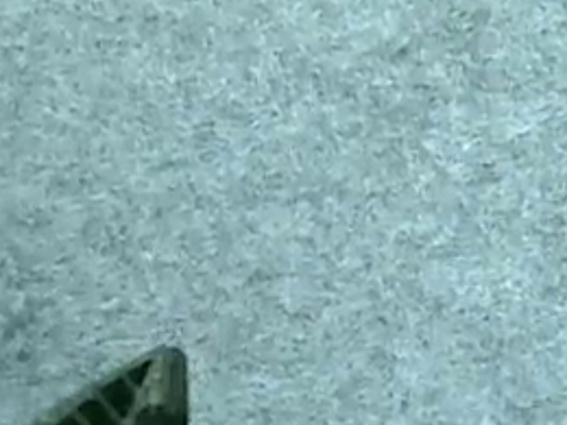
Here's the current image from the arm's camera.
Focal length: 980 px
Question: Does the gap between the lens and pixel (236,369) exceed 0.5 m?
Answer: no

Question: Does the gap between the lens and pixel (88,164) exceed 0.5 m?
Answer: no

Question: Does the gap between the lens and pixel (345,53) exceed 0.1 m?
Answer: yes

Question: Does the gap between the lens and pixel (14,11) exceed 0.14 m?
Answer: yes

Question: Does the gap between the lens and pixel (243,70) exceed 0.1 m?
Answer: yes

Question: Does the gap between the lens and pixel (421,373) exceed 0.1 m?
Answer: yes

